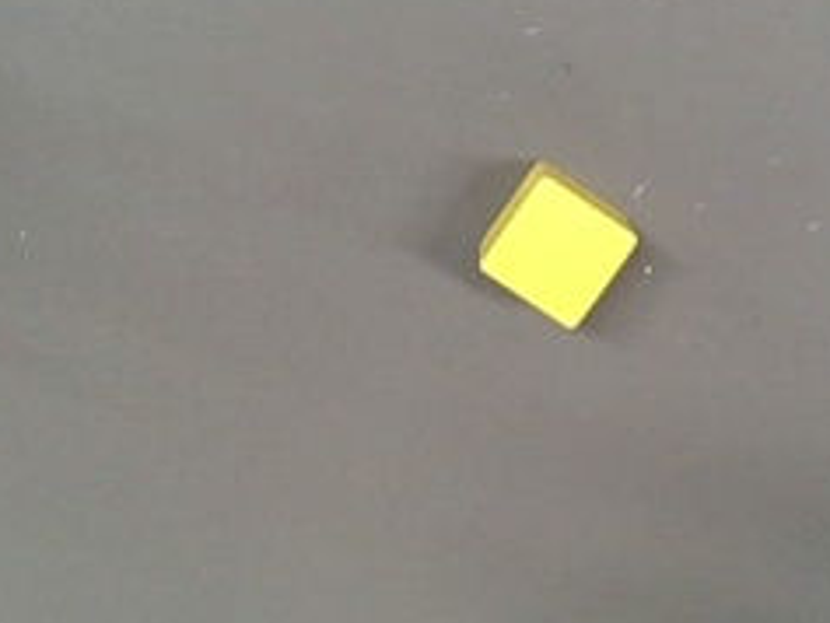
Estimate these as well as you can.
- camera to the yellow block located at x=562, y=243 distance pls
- approx. 57.6 centimetres
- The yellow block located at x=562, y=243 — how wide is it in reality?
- approx. 5.4 centimetres
